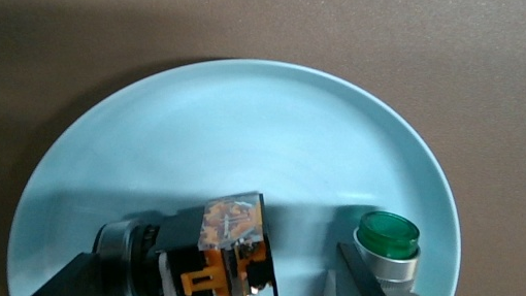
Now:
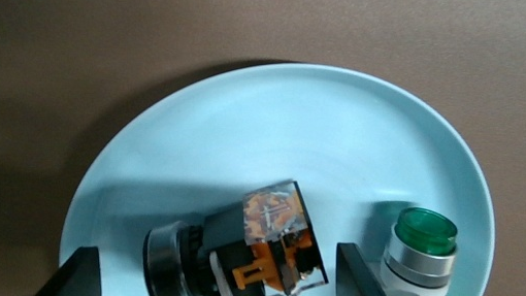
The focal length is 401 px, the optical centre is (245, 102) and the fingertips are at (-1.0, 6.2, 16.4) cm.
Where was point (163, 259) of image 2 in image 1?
[112, 255]
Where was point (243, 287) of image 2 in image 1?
[190, 294]
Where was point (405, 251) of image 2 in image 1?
[367, 255]
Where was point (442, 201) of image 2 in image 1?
[406, 204]
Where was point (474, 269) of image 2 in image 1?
[441, 274]
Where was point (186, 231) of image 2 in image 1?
[141, 229]
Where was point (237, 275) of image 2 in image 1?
[185, 281]
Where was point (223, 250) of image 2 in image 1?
[174, 252]
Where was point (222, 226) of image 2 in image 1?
[178, 228]
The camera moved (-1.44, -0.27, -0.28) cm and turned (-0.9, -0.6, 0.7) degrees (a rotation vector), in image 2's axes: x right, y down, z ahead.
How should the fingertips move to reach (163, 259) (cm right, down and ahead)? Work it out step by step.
Same point in image 1: (112, 255)
Lens distortion: small
Corrected for the turn = (112, 255) rotated by (0.9, 0.6, -0.7) degrees = (119, 249)
Disparity in x = 119 - 163 = -44 px
Pixels from centre = 119 - 245 = -126 px
Depth = (focal length · move right - pixels from centre · move ahead) / disparity = (401 · (-1.44) - (-126) · (-0.28)) / (-44) = (-577.44 - 35.28) / (-44) = -612.72 / (-44) = 13.9 cm
Right of the camera = (x - centre x) · depth / focal length = (163 - 245) · 13.9 / 401 = -2.8 cm
Down from the camera = (y - centre y) · depth / focal length = (259 - 102) · 13.9 / 401 = 5.4 cm
Offset = (right, down, depth) - fingertips = (-2.8, 5.4, 13.9) - (-1.0, 6.2, 16.4) = (-1.8, -0.8, -2.5) cm
Would closing now pinch that exact spot? maybe
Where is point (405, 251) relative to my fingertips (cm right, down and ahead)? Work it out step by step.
Same point in image 1: (367, 255)
Lens distortion: small
Corrected for the turn = (367, 255) rotated by (0.9, 0.6, -0.7) degrees = (373, 247)
Disparity in x = 373 - 405 = -32 px
Pixels from centre = 373 - 245 = 128 px
Depth = (focal length · move right - pixels from centre · move ahead) / disparity = (401 · (-1.44) - 128 · (-0.28)) / (-32) = (-577.44 - (-35.84)) / (-32) = -541.6 / (-32) = 16.9 cm
Right of the camera = (x - centre x) · depth / focal length = (405 - 245) · 16.9 / 401 = 6.7 cm
Down from the camera = (y - centre y) · depth / focal length = (251 - 102) · 16.9 / 401 = 6.3 cm
Offset = (right, down, depth) - fingertips = (6.7, 6.3, 16.9) - (-1.0, 6.2, 16.4) = (7.7, 0.1, 0.5) cm
Would closing now pinch that exact spot? no
